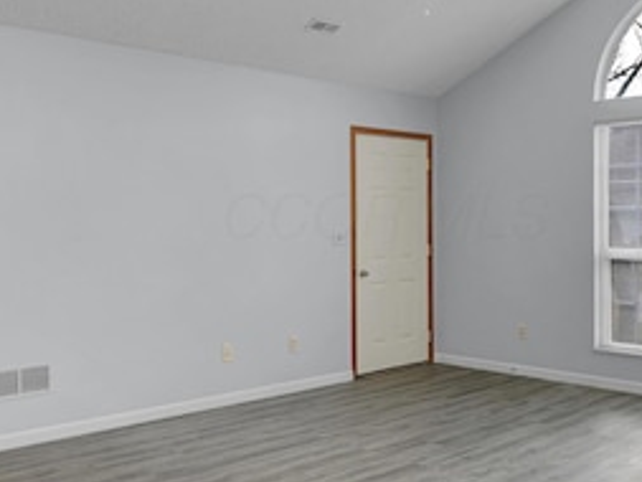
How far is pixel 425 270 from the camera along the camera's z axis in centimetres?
737

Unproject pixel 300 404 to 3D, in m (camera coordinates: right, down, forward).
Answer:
(-0.13, 1.22, 5.92)

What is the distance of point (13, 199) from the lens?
4.93 m

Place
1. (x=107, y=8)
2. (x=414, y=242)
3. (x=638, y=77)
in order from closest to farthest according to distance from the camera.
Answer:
1. (x=107, y=8)
2. (x=638, y=77)
3. (x=414, y=242)

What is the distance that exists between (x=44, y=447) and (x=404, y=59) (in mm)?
3959

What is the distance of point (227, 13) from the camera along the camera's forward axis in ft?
17.1

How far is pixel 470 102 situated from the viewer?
7094 millimetres

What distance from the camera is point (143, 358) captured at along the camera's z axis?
548cm

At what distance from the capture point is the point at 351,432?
16.7 ft

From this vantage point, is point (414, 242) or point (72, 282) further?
point (414, 242)

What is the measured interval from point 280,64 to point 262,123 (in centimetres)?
47

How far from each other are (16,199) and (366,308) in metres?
3.13

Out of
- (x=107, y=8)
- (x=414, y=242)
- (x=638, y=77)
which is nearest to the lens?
(x=107, y=8)

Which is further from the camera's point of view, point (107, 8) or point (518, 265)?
point (518, 265)

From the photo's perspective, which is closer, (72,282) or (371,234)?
(72,282)

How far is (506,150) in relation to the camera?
6826mm

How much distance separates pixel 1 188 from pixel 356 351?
323 centimetres

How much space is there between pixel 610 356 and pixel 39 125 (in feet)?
14.9

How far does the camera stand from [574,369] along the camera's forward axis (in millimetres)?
6374

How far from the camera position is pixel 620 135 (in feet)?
20.2

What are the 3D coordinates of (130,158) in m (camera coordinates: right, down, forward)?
(-1.27, -0.57, 5.42)

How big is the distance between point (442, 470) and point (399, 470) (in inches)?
9.3

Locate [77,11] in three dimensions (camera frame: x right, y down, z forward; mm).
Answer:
(-1473, -1415, 4875)
